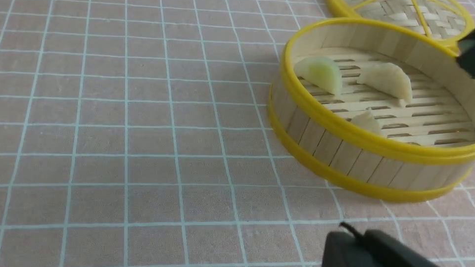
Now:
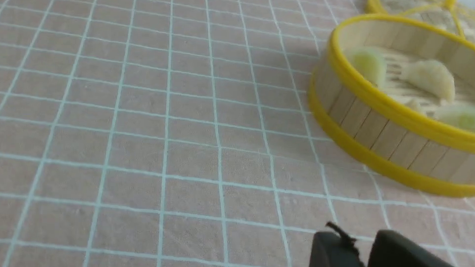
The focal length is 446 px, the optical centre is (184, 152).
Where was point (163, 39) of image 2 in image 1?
[119, 64]
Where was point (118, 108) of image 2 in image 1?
[76, 153]
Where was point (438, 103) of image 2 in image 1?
[397, 104]
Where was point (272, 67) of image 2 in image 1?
[231, 82]
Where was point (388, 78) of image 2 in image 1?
[346, 84]
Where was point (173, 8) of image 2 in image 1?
[128, 26]
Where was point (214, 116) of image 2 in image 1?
[174, 148]
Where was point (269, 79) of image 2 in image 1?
[229, 96]
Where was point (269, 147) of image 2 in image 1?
[230, 175]
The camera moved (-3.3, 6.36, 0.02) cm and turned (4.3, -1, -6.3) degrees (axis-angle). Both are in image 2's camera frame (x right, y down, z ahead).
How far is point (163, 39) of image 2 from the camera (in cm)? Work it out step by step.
In image 1: (119, 64)
Lens distortion: small
Without the rotation = (119, 64) rotated by (-4.3, 1, 6.3) degrees = (136, 92)
Parallax in y = 92 - 39 = 53 px
Pixels from centre = 92 - 152 = -60 px
Depth = (focal length × move down - pixels from centre × move ahead) / parallax = (446 × 6.36 - (-60) × 0.02) / 53 = (2836.56 - (-1.2)) / 53 = 2837.76 / 53 = 53.5 cm
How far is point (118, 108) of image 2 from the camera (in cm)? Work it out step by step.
In image 1: (76, 153)
Lens distortion: small
Without the rotation = (76, 153) rotated by (-4.3, 1, 6.3) degrees = (83, 175)
Parallax in y = 175 - 108 = 67 px
Pixels from centre = 175 - 152 = 23 px
Depth = (focal length × move down - pixels from centre × move ahead) / parallax = (446 × 6.36 - 23 × 0.02) / 67 = (2836.56 - 0.46) / 67 = 2836.1 / 67 = 42.3 cm
